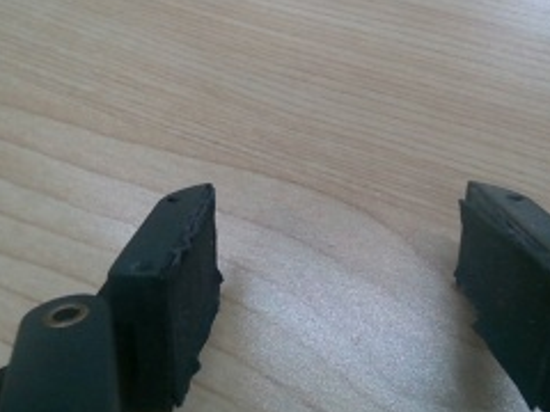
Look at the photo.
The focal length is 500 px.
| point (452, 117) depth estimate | 13.0 cm |
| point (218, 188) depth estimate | 12.8 cm |
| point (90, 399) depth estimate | 5.4 cm |
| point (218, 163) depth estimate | 13.1 cm |
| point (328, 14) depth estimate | 15.5 cm |
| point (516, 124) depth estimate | 12.7 cm |
